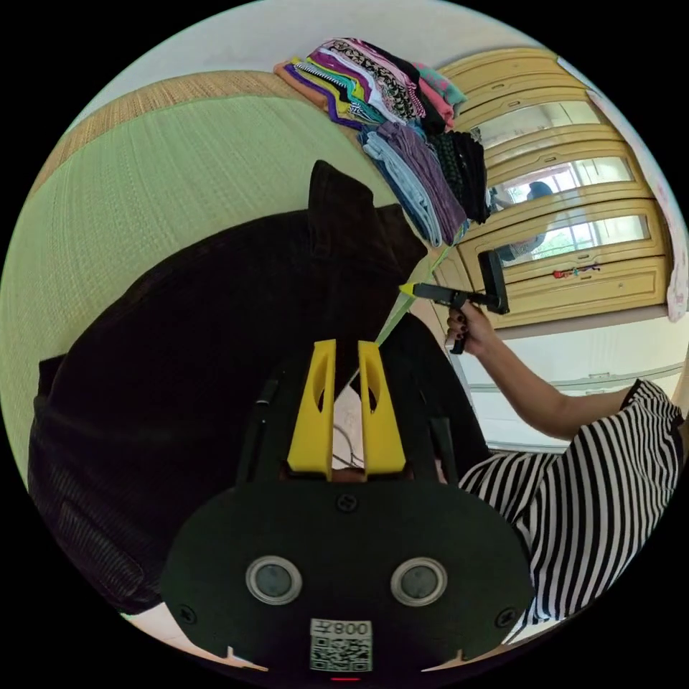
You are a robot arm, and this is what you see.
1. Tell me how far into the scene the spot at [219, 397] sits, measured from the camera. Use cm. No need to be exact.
~21 cm.
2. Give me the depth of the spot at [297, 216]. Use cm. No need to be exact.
~27 cm.
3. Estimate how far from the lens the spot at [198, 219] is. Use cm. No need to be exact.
~21 cm.
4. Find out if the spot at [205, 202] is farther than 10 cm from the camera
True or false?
True.
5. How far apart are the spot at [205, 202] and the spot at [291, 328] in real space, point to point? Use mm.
~247 mm.
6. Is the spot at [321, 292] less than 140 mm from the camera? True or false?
False.
